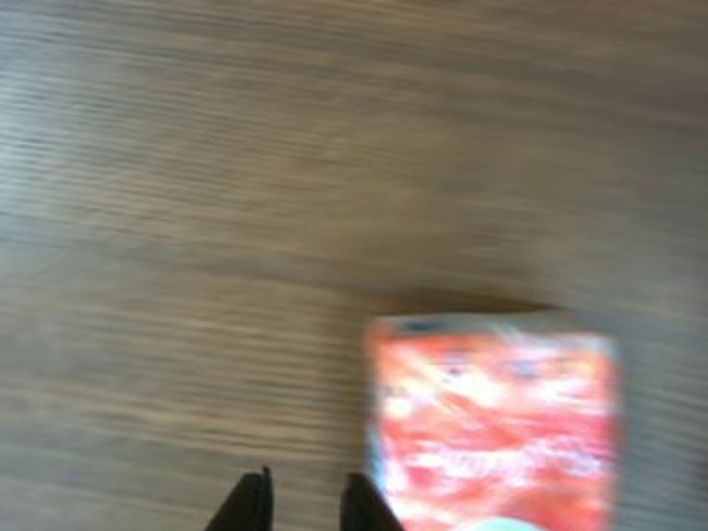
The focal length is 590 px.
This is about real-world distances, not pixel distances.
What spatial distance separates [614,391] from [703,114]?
7.7 centimetres

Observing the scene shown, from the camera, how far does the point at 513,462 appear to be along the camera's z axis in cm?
14.2

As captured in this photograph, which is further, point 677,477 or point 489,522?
point 677,477

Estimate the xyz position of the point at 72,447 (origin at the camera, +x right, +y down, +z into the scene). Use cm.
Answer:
(-8.2, 5.3, 16.4)

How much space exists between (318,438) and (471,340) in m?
0.056

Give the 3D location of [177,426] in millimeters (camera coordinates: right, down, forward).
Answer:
(-51, 46, 165)

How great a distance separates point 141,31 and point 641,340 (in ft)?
0.516

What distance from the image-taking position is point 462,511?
0.142 metres

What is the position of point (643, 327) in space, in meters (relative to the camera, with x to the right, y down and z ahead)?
(0.079, 0.017, 0.168)

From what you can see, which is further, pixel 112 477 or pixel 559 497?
pixel 112 477

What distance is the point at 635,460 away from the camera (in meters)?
0.173

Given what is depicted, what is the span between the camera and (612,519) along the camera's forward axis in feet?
0.576

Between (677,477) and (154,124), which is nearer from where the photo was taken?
(154,124)

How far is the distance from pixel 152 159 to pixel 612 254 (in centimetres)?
12.5

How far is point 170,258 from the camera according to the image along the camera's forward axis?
158 millimetres

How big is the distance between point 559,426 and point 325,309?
65 mm

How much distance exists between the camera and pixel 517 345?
0.459 feet

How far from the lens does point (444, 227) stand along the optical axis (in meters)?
0.161

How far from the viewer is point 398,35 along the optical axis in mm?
154

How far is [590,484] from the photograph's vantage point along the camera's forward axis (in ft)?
0.474

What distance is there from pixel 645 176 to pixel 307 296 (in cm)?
9.5
